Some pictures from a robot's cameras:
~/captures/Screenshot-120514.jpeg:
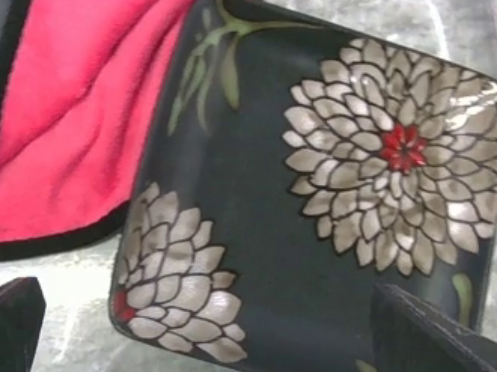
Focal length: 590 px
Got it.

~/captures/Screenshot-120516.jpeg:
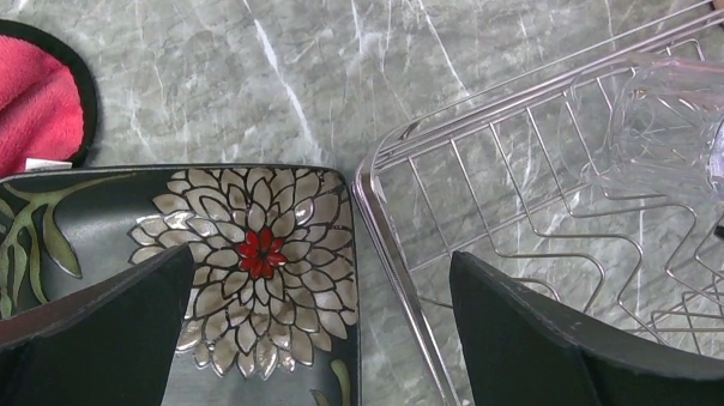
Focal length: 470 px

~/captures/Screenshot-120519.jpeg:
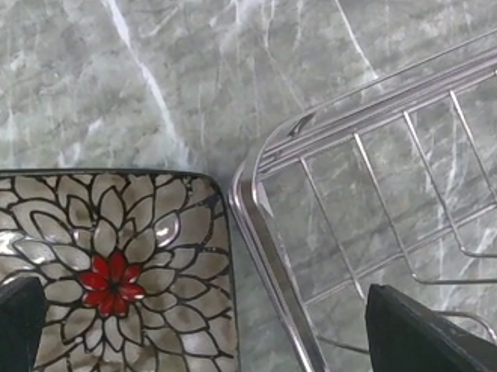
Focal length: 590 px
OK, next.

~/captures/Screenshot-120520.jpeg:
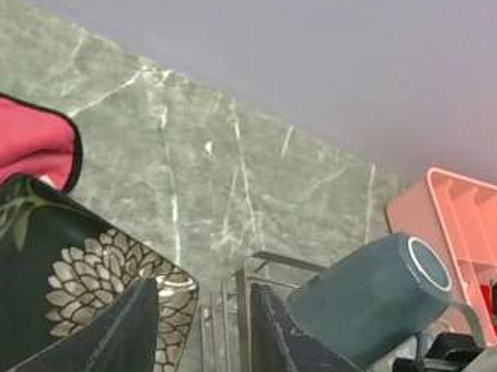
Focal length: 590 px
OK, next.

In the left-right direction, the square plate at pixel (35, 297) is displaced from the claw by 15 cm to the left.
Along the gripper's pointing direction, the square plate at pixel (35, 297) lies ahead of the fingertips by 16 cm.
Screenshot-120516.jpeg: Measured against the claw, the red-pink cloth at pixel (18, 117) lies left.
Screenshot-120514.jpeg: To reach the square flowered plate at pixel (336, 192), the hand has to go right.
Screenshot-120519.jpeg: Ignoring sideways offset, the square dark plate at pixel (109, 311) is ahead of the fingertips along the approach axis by 6 cm.
